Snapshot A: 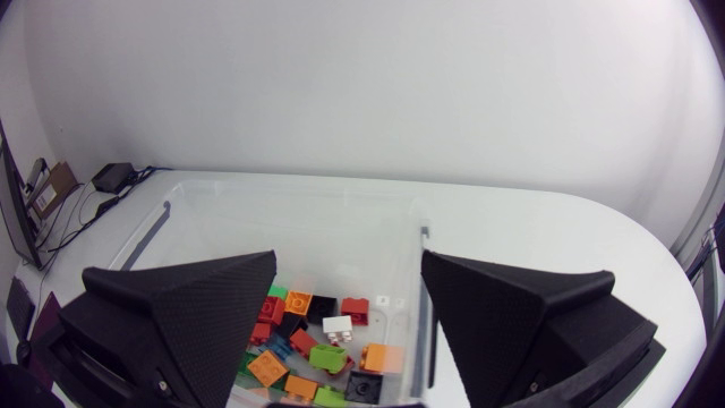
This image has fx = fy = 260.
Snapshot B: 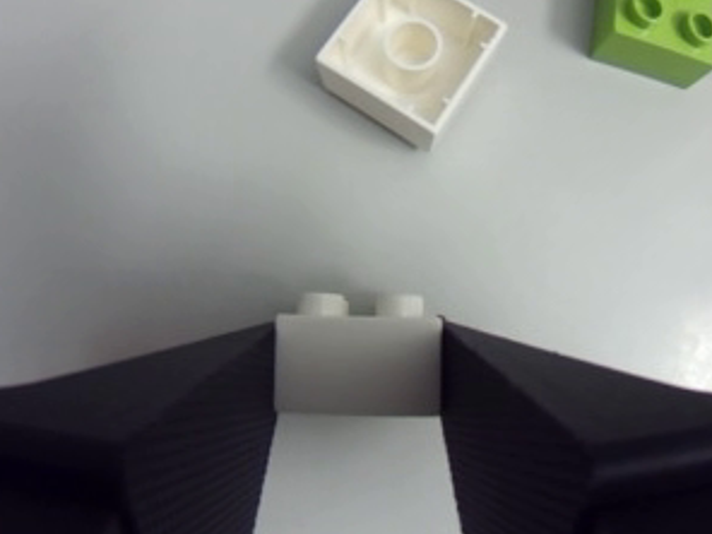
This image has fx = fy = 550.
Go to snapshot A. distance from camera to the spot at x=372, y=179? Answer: 53 cm.
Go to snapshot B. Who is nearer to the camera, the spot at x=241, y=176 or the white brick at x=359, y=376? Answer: The white brick at x=359, y=376.
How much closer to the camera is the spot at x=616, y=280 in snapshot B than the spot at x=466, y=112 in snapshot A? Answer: 28 cm.
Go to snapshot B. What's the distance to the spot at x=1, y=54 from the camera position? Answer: 14 cm.
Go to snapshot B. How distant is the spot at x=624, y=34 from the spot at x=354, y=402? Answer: 10 cm.
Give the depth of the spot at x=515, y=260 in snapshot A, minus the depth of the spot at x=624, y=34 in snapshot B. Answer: 22 cm.
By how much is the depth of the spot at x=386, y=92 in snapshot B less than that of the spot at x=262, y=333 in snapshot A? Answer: 14 cm.
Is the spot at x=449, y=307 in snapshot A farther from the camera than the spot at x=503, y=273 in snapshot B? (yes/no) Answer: No.
